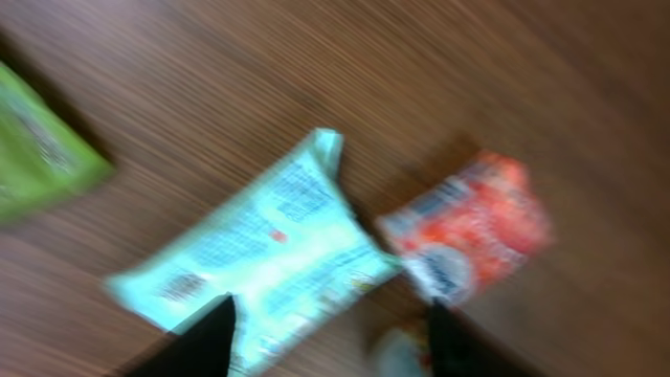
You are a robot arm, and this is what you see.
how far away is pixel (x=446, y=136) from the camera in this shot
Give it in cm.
18.6

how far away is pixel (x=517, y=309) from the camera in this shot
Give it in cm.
21.2

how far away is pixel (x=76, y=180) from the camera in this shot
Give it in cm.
16.1

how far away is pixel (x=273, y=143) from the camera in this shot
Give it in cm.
17.5

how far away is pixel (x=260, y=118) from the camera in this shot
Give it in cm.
17.2

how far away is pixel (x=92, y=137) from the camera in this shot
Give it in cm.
16.4

